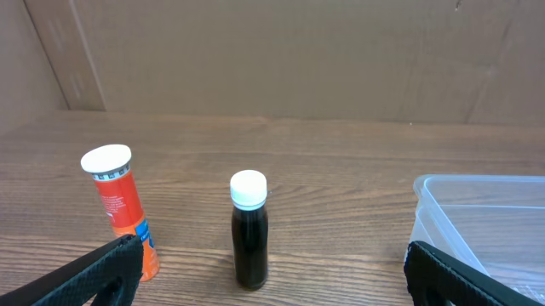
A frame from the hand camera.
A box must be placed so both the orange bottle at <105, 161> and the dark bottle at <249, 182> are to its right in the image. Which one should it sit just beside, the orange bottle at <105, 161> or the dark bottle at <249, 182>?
the orange bottle
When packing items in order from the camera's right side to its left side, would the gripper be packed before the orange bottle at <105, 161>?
yes
